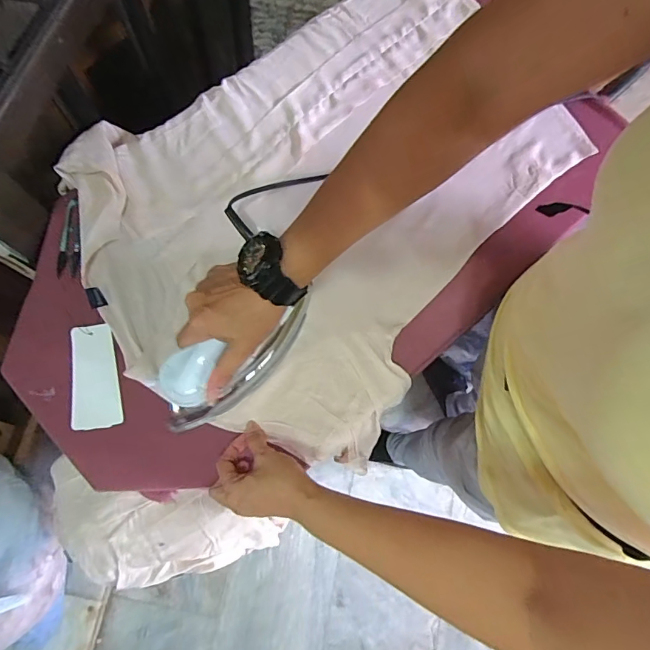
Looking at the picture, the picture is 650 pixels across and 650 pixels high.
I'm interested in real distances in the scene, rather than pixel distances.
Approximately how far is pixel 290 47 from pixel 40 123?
0.338m

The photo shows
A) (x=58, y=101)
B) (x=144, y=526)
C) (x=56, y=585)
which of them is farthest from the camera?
(x=56, y=585)

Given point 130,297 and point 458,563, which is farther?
point 130,297

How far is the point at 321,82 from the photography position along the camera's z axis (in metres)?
0.603

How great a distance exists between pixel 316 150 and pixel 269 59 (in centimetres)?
14.9

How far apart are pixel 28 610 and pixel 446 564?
113.6 centimetres

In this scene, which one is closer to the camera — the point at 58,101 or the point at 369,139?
the point at 369,139

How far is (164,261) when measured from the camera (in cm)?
54.2

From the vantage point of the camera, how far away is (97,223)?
0.533 m

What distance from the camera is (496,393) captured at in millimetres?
452

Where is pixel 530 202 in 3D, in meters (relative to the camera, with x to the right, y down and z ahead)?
(0.279, -0.166, 0.592)

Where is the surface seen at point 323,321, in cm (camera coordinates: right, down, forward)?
(-0.2, -0.4, 55.2)

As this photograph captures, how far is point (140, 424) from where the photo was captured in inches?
20.32

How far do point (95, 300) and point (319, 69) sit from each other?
430mm

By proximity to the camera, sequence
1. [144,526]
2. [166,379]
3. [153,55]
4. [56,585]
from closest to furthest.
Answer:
[166,379]
[144,526]
[153,55]
[56,585]

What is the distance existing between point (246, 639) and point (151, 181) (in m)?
1.198

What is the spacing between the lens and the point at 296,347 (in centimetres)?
54.0

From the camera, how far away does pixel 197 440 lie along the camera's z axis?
0.518 m

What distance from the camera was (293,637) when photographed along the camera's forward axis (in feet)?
3.837

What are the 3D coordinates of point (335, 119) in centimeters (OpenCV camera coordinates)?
(1.5, -28.1, 59.5)

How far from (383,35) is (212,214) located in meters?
0.359

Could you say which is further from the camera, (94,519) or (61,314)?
(94,519)

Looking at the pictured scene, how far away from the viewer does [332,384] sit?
53.3 centimetres
